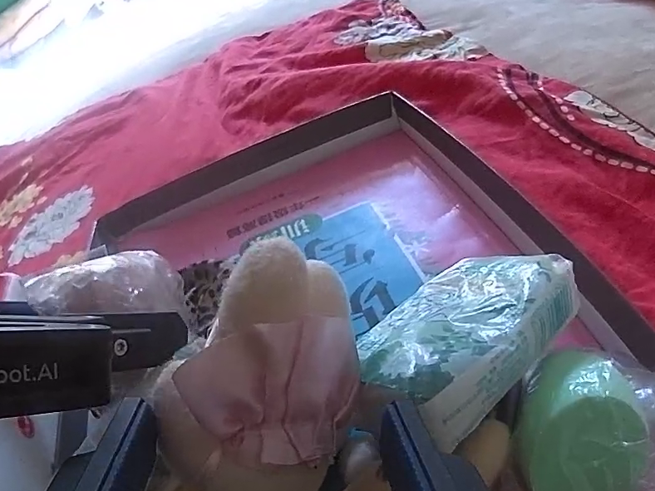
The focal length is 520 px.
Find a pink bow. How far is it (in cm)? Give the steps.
Pixel: (271, 391)
Opposite edges: (188, 408), (358, 382)
Size in pixels = √((358 - 188)² + (408 - 382)²) = 172 px
True size ≈ 4.2 cm
Distance = focal length · true size / size in pixels = 520 · 4.2 / 172 = 12.7 cm
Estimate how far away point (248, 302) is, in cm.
12.2
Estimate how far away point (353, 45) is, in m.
0.476
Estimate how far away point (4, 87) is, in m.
1.406
